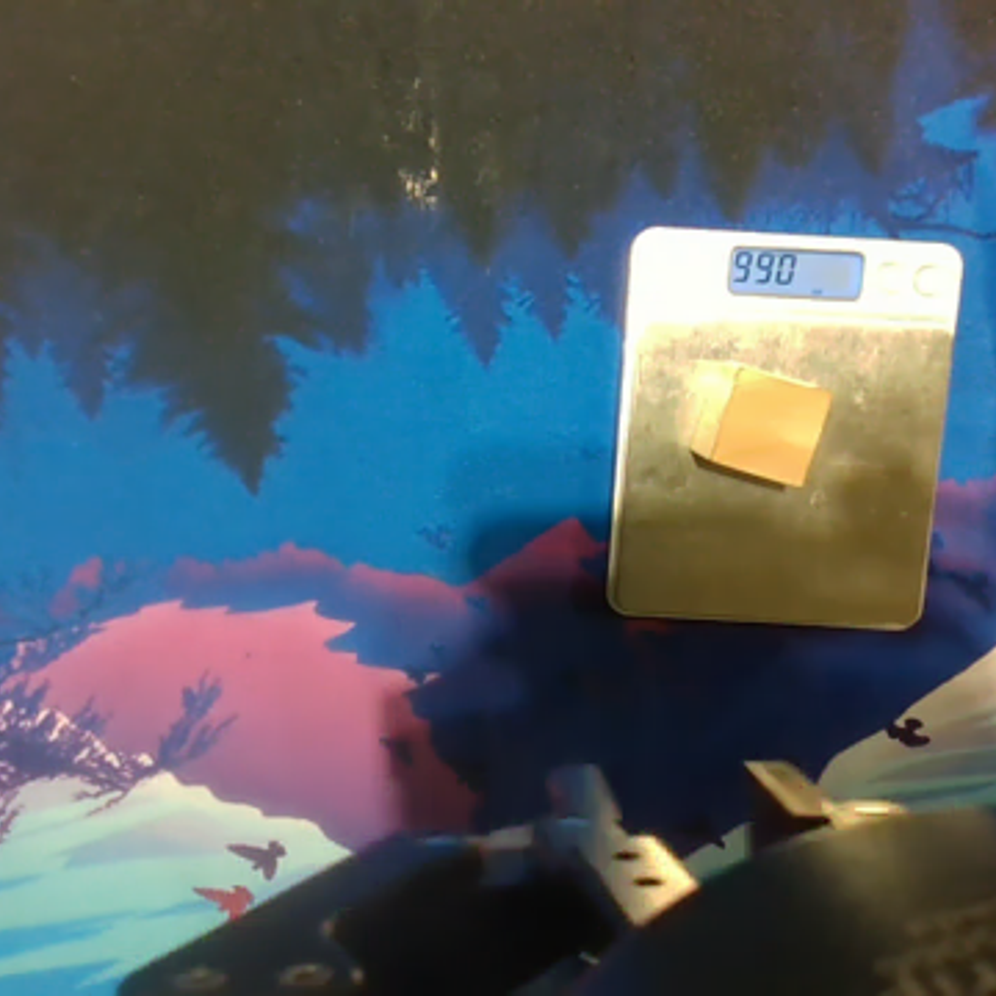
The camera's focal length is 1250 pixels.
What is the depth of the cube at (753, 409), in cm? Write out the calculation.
True span ≈ 3.2 cm
Edges: (735, 475), (765, 371)
Span in pixels = sqrt((765 - 735)^2 + (475 - 371)^2) = 108 px
Distance from the camera = focal length * true span / span in pixels = 1250 * 3.2 / 108 = 37.0 cm
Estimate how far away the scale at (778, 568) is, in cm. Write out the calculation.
True span ≈ 12.5 cm
Edges: (771, 620), (797, 236)
Span in pixels = sqrt((797 - 771)^2 + (620 - 236)^2) = 385 px
Distance from the camera = focal length * true span / span in pixels = 1250 * 12.5 / 385 = 40.6 cm
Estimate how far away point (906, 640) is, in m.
0.430
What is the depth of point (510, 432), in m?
0.417
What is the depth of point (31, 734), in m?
0.431
